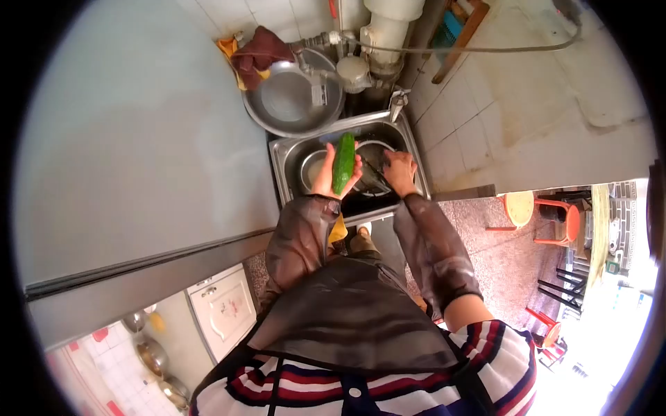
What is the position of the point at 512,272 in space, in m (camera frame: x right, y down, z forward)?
(1.497, 0.515, 1.333)

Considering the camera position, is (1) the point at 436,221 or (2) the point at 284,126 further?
(2) the point at 284,126

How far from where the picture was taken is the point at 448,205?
1.338 metres

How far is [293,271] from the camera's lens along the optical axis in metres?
0.378

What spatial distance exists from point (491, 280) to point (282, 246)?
1.719 meters

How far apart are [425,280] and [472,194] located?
0.756 ft

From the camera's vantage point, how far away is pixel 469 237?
134.4 cm

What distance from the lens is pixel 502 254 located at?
4.357ft

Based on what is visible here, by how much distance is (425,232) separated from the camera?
15.49 inches

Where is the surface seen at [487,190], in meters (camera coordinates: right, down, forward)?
(0.303, -0.046, 0.360)

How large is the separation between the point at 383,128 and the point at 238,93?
48.4 centimetres

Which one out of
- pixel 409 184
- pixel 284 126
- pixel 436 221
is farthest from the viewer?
pixel 284 126

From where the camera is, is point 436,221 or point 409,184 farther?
point 409,184

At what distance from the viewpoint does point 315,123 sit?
0.688 metres

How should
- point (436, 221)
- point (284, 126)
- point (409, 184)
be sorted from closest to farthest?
1. point (436, 221)
2. point (409, 184)
3. point (284, 126)

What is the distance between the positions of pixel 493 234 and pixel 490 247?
104mm

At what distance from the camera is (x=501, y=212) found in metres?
1.324

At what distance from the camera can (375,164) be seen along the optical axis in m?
0.762

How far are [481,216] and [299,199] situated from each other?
1.460m

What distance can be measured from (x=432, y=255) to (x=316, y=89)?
68.9 cm

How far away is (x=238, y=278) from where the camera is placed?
123.4 cm

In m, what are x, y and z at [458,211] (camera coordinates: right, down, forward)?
(0.838, -0.013, 1.330)

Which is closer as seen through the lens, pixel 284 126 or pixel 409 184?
pixel 409 184
